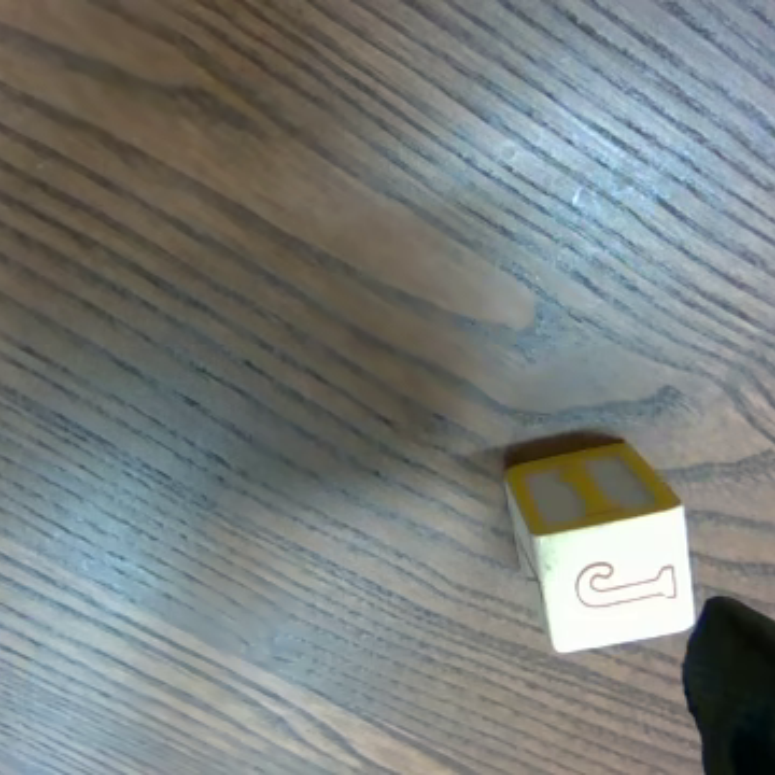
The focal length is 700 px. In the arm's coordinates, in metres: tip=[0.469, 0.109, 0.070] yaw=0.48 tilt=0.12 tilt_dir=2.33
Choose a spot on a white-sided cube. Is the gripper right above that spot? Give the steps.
White-sided cube: at (595, 504)
Spot straight below the gripper: (319, 426)
Error right in the image: about 0.058 m
Error up in the image: about -0.006 m
Image right, in the arm's axes = (cos(yaw), sin(yaw)) = (cos(0.48), sin(0.48)) = (0.887, 0.462)
Image up, in the arm's axes = (-sin(yaw), cos(yaw)) = (-0.462, 0.887)
Move = error right * image right + error up * image up = 0.058 * (0.887, 0.462) + (-0.006) * (-0.462, 0.887) = (0.054, 0.021) m
New position = tip + move = (0.469, 0.109) + (0.054, 0.021) = (0.523, 0.130) m
Distance to move = sqrt(0.054^2 + 0.021^2) = 0.058 m
Lined up (within 0.02 m)? 0.058 >= 0.02, so no
